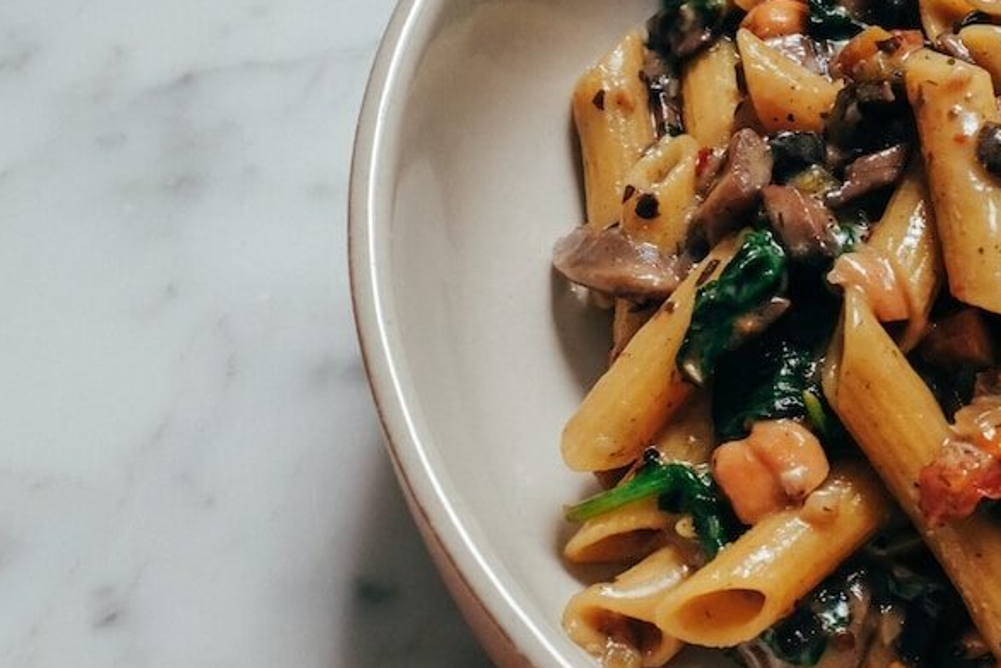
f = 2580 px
What's the depth to the mushroom piece near column 815, row 651? Roughly is fine.
=> 33 centimetres.
Estimate how far from the lens the penne pasta near column 902, row 458 is. Roughly is fine.
=> 34 centimetres.
